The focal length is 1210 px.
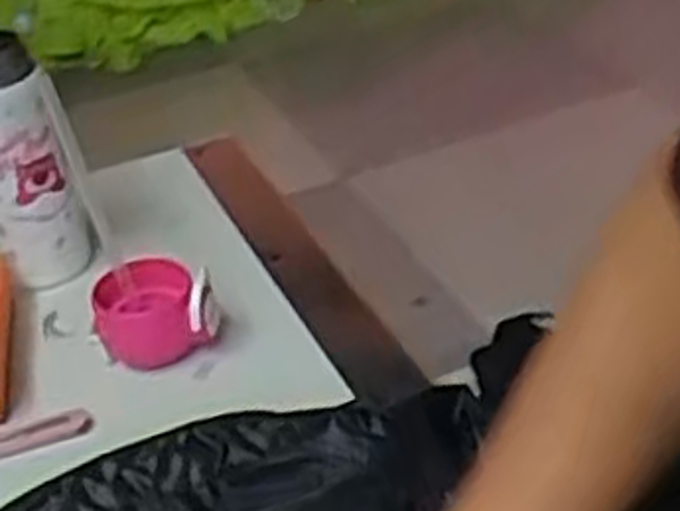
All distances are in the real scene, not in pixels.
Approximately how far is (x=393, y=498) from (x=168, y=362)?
235 millimetres

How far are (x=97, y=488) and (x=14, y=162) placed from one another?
307 mm

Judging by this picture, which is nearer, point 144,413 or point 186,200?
point 144,413

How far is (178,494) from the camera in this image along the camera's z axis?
0.64 meters

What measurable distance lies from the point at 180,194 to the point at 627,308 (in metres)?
0.61

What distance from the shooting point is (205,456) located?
25.55 inches

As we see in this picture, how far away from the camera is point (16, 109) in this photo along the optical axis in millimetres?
862

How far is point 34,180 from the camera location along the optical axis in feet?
2.86

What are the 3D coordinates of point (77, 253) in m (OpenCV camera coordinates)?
(-0.197, -0.002, 0.912)

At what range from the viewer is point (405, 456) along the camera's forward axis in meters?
0.63

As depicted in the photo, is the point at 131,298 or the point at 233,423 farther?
the point at 131,298

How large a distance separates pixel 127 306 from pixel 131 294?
0.01m

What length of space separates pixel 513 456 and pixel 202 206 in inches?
23.65

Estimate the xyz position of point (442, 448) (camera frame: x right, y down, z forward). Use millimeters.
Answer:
(54, 101, 634)

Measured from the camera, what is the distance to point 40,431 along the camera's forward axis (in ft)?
2.48

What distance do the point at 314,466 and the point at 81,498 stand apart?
122mm

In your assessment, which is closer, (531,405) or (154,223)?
(531,405)

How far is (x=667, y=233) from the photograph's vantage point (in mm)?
440

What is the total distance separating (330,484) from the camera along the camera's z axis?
2.067ft

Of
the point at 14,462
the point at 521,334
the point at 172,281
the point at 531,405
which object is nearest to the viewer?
the point at 531,405

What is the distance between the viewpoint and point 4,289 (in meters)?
0.89

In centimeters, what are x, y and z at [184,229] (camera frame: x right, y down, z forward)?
(-12.8, -2.1, 99.5)

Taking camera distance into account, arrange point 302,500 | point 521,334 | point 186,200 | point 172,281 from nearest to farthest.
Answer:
point 302,500
point 172,281
point 186,200
point 521,334
